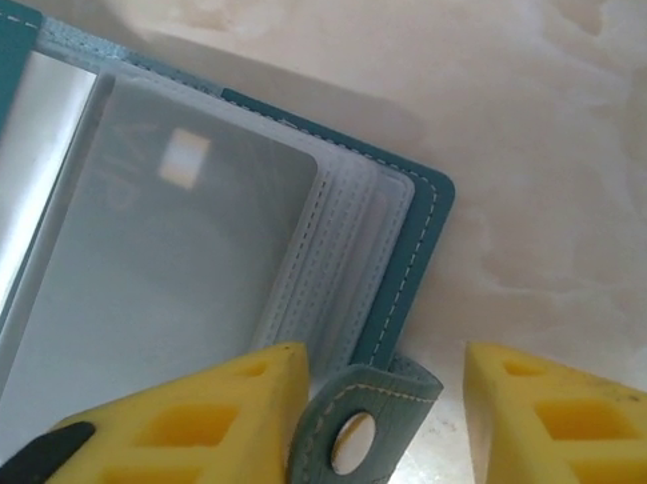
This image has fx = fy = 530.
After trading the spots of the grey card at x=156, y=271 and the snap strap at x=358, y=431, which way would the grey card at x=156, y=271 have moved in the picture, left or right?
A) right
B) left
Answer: A
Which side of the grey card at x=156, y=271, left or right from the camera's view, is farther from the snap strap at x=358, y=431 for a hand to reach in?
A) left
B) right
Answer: A
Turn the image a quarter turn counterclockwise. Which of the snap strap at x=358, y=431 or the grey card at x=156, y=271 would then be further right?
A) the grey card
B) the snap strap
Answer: B
